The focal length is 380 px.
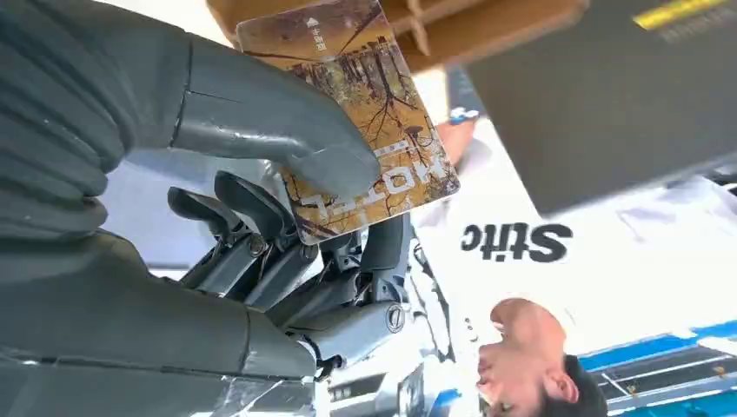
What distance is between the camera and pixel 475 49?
255 millimetres

